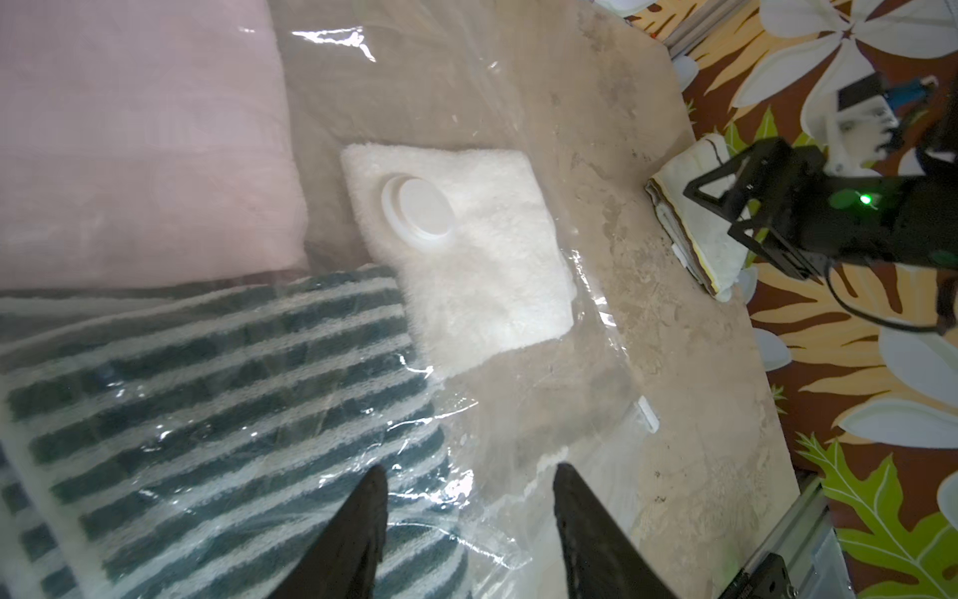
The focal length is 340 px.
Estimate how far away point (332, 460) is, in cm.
15.3
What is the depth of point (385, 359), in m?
0.17
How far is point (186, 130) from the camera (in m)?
0.15
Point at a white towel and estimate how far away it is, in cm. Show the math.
Pixel: (490, 292)
Edge pixels: (428, 149), (503, 351)
Span in pixels = sqrt((503 - 428)^2 + (351 - 149)^2) = 215 px
Physical span ≈ 14.6 cm
Depth = focal length * physical span / span in pixels = 340 * 14.6 / 215 = 23.1 cm
